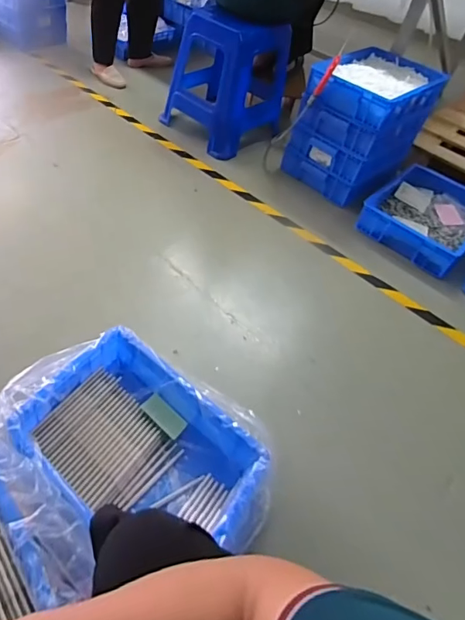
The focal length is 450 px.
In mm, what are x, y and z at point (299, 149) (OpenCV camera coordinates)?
(241, -595, 1615)

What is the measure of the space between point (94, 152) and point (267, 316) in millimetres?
886

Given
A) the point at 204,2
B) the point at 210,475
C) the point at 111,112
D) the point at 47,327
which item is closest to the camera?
the point at 210,475

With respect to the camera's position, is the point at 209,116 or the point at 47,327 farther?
the point at 209,116

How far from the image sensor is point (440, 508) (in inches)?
51.83

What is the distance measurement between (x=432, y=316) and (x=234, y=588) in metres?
1.09

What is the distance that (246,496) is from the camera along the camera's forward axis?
899 mm

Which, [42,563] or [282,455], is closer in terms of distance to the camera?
[42,563]

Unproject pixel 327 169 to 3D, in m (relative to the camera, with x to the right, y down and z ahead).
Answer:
(0.330, -0.504, 1.591)

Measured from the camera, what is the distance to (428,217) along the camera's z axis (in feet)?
5.35

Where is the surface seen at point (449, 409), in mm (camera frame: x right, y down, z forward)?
(513, 213, 1317)

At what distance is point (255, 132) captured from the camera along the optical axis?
6.209ft

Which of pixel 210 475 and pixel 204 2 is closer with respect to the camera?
pixel 210 475

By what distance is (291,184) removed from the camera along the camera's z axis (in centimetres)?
168.0

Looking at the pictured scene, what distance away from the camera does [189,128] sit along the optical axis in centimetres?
176.3

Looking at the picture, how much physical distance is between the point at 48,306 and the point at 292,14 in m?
1.39

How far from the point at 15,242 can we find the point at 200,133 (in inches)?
35.08

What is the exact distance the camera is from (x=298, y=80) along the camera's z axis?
210.6 centimetres

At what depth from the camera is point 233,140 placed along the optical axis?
5.365 ft

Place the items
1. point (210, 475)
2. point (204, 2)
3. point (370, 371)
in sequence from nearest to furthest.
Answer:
point (210, 475), point (370, 371), point (204, 2)

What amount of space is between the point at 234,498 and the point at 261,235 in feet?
2.60

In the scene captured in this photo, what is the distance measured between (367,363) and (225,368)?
0.39 metres

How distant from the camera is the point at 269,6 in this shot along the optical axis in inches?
57.61
